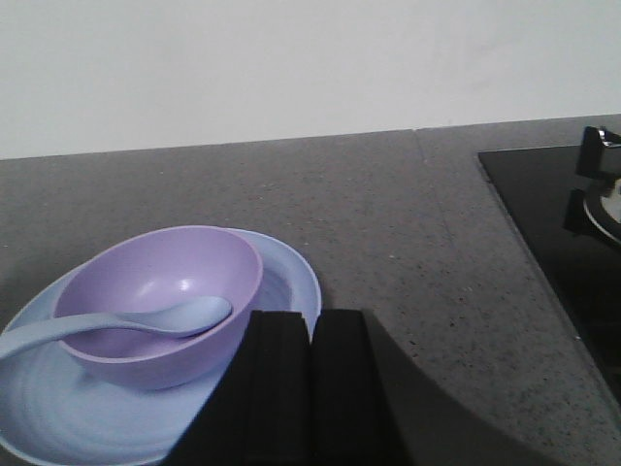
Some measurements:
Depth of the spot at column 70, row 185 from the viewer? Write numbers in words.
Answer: sixty centimetres
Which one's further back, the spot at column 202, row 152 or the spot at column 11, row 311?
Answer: the spot at column 202, row 152
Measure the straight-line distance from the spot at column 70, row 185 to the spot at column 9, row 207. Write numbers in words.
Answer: seven centimetres
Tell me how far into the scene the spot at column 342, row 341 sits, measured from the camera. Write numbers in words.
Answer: ten centimetres
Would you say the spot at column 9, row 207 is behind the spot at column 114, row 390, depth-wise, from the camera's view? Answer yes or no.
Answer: yes
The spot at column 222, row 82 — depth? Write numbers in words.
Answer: sixty-four centimetres
